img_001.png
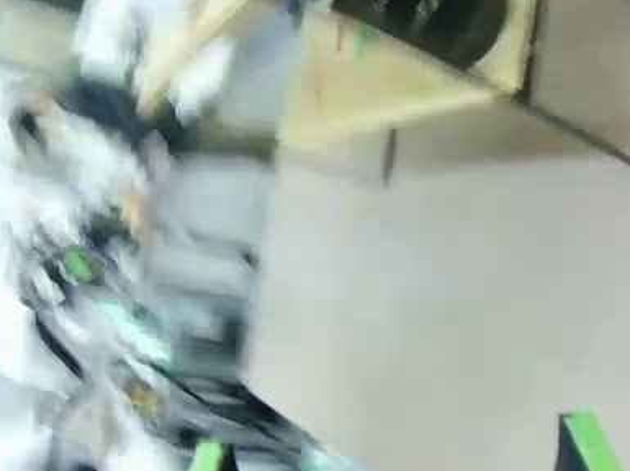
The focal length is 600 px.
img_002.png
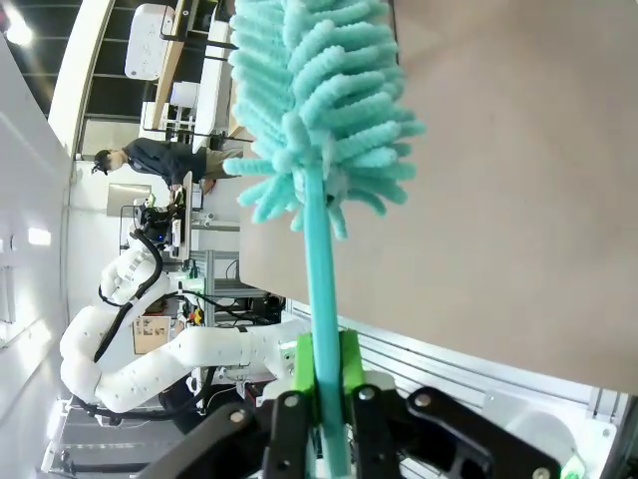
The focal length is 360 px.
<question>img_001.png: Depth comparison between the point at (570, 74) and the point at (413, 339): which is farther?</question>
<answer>The point at (413, 339).</answer>
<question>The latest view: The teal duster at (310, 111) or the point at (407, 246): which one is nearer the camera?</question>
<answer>The teal duster at (310, 111).</answer>
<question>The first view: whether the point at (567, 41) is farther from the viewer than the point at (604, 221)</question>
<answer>Yes.</answer>
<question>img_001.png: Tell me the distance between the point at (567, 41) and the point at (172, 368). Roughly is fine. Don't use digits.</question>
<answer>Two hundred twelve centimetres.</answer>
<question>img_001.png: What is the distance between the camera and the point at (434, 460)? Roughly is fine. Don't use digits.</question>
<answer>Sixty-seven centimetres.</answer>
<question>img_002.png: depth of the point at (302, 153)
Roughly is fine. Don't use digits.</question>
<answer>Thirteen centimetres.</answer>
